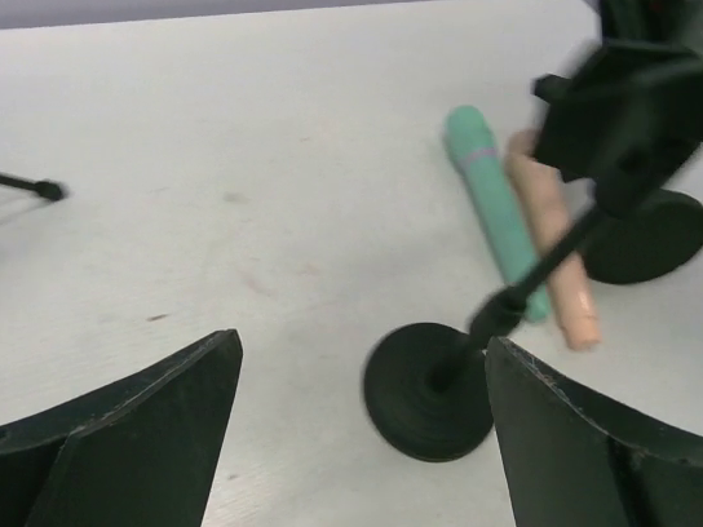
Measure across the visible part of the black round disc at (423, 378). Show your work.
Physical span ≈ 10.7 cm
Edge pixels: (416, 325), (436, 461)
Apparent span = √((436 - 416)² + (461 - 325)²) = 137 px
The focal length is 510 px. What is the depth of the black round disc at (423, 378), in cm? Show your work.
Distance = focal length × physical span / apparent span = 510 × 10.7 / 137 = 39.8 cm
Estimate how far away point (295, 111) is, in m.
0.52
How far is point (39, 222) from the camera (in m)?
0.40
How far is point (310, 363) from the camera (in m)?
0.39
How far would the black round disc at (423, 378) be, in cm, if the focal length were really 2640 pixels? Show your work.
Distance = focal length × physical span / apparent span = 2640 × 10.7 / 137 = 206.2 cm
